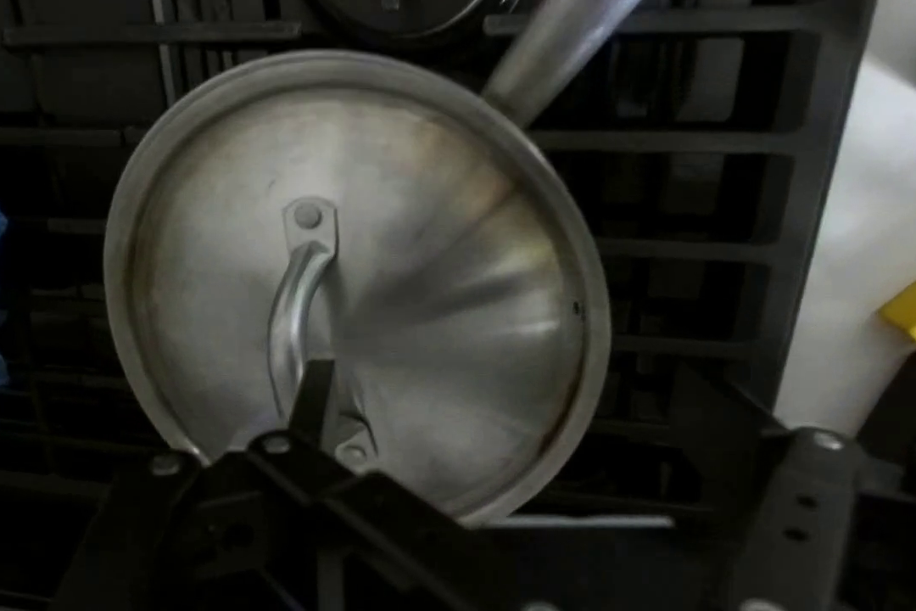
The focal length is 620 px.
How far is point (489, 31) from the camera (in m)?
0.28
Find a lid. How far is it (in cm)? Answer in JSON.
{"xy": [333, 187], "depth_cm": 21.4}
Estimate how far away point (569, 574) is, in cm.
8.3
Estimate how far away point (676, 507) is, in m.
0.36
